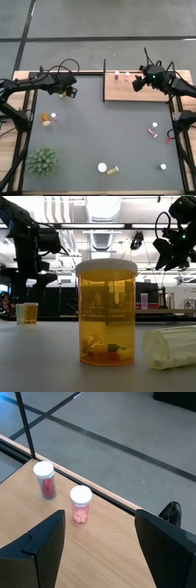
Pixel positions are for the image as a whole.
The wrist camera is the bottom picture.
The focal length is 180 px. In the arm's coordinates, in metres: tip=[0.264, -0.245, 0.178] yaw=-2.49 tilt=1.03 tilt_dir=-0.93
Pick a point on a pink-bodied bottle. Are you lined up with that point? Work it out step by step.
Pink-bodied bottle: pixel (80, 503)
Going straight down, the gripper lands at: (94, 573)
Error right in the image ≈ -0.018 m
Error up in the image ≈ 0.061 m
Image right, in the arm's axes = (cos(yaw), sin(yaw)) = (cos(-2.49), sin(-2.49)) = (-0.795, -0.606)
Image up, in the arm's axes = (-sin(yaw), cos(yaw)) = (0.606, -0.795)
Move = error right · image right + error up · image up = -0.018 · (-0.795, -0.606) + 0.061 · (0.606, -0.795) = (0.051, -0.038) m
Goal = tip + move = (0.264, -0.245) + (0.051, -0.038) = (0.315, -0.283) m
Length of the move = √(0.051² + (-0.038)²) = 0.064 m
Lined up (within 0.02 m)? 0.064 ≥ 0.02, so no
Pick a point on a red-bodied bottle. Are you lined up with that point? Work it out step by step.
Red-bodied bottle: pixel (45, 481)
Going straight down, the gripper lands at: (94, 573)
Error right in the image ≈ -0.065 m
Error up in the image ≈ 0.101 m
Image right, in the arm's axes = (cos(yaw), sin(yaw)) = (cos(-2.49), sin(-2.49)) = (-0.795, -0.606)
Image up, in the arm's axes = (-sin(yaw), cos(yaw)) = (0.606, -0.795)
Move = error right · image right + error up · image up = -0.065 · (-0.795, -0.606) + 0.101 · (0.606, -0.795) = (0.113, -0.041) m
Goal = tip + move = (0.264, -0.245) + (0.113, -0.041) = (0.377, -0.286) m
Length of the move = √(0.113² + (-0.041)²) = 0.120 m
Lined up (within 0.02 m)? 0.120 ≥ 0.02, so no
